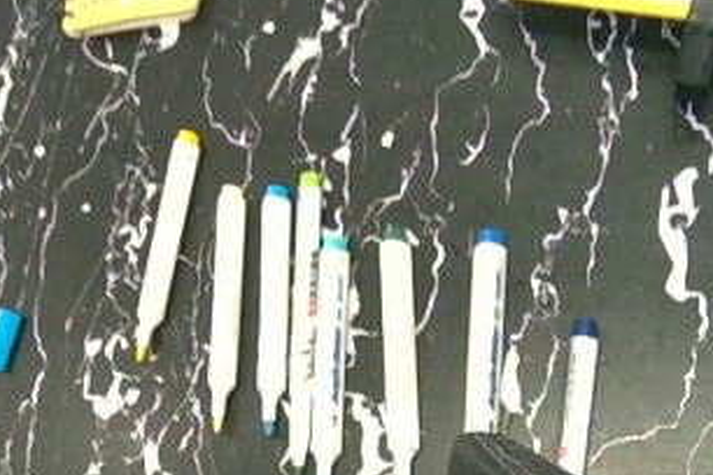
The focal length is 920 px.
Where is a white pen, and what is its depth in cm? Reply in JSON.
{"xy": [189, 147], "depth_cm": 43.5}
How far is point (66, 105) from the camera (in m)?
0.484
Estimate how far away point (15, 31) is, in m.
0.513
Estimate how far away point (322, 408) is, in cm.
37.6
